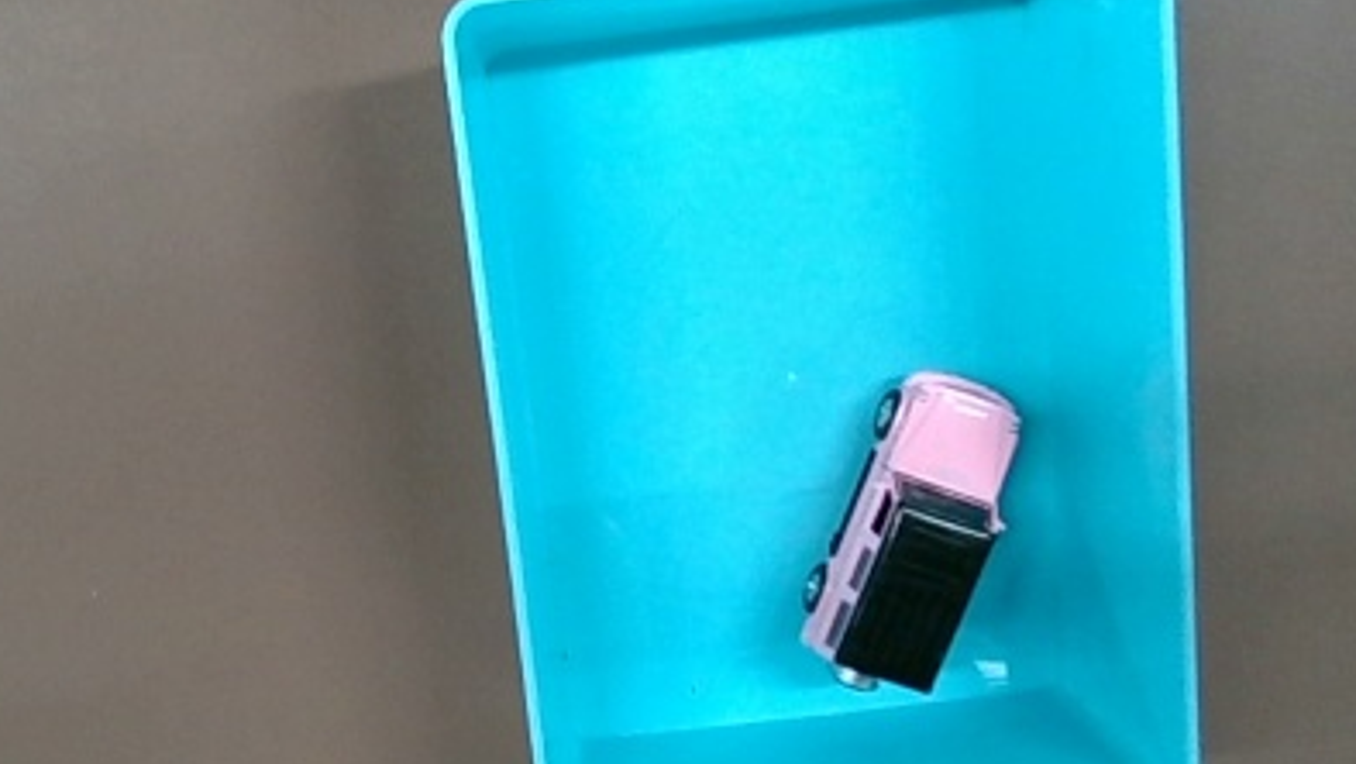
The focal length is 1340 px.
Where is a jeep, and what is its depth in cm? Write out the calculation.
Pixel: (913, 524)
Edges: (855, 686), (976, 386)
Apparent size = √((976 - 855)² + (686 - 386)²) = 323 px
Physical size ≈ 12.6 cm
Depth = focal length × physical size / apparent size = 1340 × 12.6 / 323 = 52.3 cm
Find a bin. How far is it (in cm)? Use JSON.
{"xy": [535, 576], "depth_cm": 49.4}
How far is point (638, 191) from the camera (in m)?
0.538
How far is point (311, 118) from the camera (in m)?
0.536
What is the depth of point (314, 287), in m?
0.547
